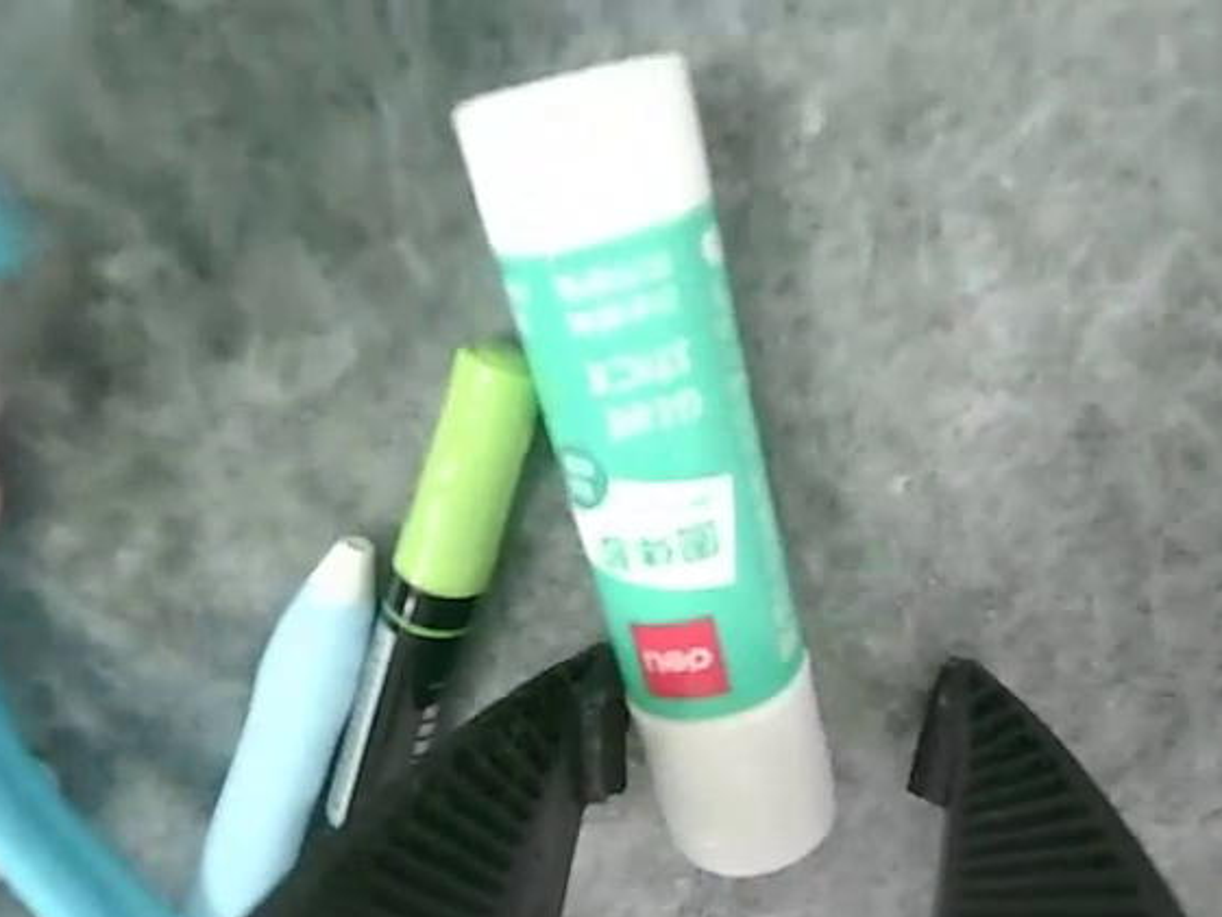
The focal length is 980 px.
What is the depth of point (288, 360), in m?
0.100
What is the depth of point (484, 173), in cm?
8.0
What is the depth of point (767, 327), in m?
0.101
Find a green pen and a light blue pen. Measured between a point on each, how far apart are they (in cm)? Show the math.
Green pen: at (447, 547), depth ≈ 10.0 cm
Light blue pen: at (282, 722), depth ≈ 10.9 cm
Difference in the image plane ≈ 2.9 cm
Depth difference = 10.9 - 10.0 = 0.9 cm
Total distance = √(difference in the image plane² + depth difference²) = √(2.9² + 0.9²) = 3.0 cm
